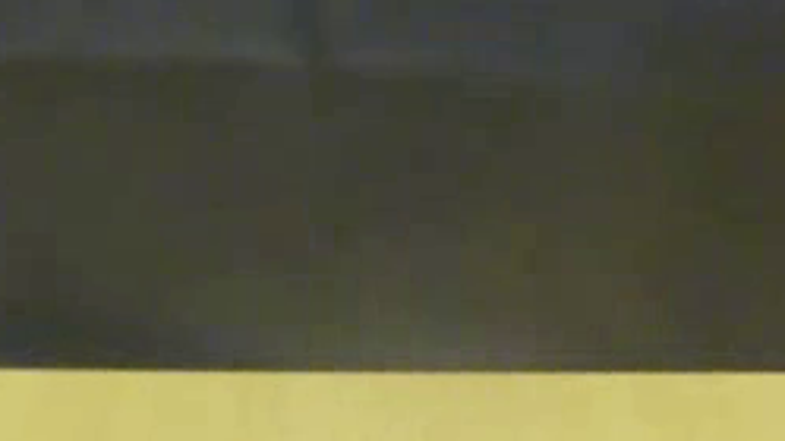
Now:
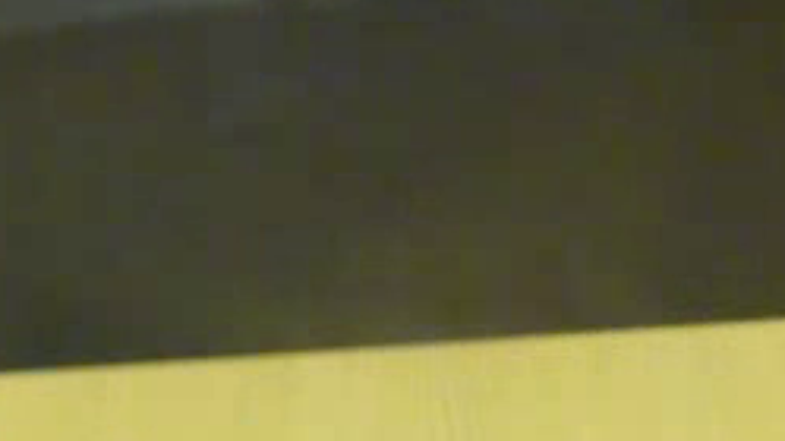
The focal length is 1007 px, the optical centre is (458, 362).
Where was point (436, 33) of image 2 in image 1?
[452, 99]
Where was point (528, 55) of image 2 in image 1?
[532, 127]
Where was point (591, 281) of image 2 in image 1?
[556, 325]
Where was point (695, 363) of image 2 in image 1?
[640, 411]
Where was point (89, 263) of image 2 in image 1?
[101, 271]
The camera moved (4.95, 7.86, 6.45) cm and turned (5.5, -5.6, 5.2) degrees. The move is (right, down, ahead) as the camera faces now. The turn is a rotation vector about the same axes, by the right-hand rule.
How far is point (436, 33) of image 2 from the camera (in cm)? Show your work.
In image 1: (452, 99)
Lens distortion: too large to triangulate
Depth by eye: about 50.2 cm
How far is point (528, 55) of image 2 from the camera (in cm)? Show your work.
In image 1: (532, 127)
Lens distortion: too large to triangulate
Depth by eye: about 50.7 cm
